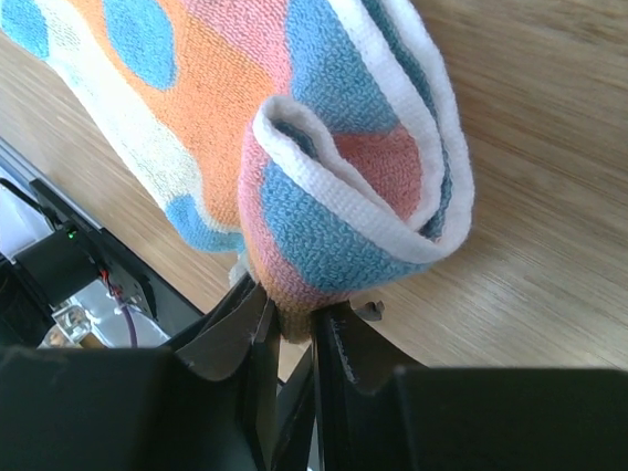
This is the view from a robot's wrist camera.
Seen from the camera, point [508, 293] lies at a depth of 13.1 cm.
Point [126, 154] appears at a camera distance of 18.9 cm.
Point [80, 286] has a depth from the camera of 42.2 cm.
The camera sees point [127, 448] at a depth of 3.0 cm.
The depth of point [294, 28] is 10.6 cm.
